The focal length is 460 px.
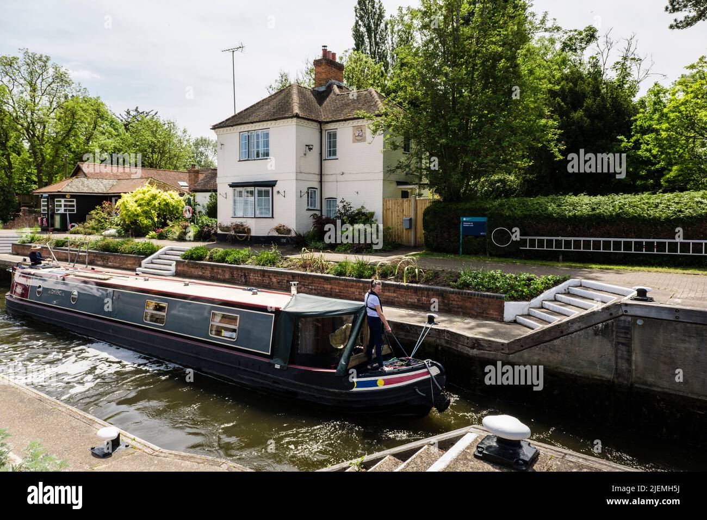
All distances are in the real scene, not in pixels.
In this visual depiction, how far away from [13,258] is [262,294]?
21.8 meters

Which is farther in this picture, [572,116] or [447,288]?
[572,116]

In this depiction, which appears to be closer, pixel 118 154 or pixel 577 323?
pixel 577 323

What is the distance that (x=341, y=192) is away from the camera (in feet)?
73.0

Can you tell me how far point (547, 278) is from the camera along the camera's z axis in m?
11.2

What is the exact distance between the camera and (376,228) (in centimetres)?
2009

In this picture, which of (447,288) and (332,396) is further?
(447,288)

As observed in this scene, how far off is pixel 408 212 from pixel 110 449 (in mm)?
16464

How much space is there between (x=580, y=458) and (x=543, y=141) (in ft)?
51.0

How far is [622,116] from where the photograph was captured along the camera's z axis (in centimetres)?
2122

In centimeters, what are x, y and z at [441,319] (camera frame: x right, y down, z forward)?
(203, 138, 1062)

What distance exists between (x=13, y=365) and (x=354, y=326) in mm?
8556

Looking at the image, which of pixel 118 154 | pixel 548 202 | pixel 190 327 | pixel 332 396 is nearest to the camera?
pixel 332 396

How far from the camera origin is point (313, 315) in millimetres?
8188

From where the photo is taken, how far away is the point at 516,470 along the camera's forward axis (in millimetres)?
4250

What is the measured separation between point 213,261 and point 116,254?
6.57 m

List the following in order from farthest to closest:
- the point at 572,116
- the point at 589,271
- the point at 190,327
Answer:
the point at 572,116
the point at 589,271
the point at 190,327

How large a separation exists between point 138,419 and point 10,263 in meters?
20.2

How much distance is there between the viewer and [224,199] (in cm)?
2408

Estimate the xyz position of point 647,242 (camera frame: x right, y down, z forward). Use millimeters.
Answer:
(8534, -512, 13320)

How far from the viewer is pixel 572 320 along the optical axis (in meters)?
8.15

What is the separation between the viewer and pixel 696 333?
23.3 ft
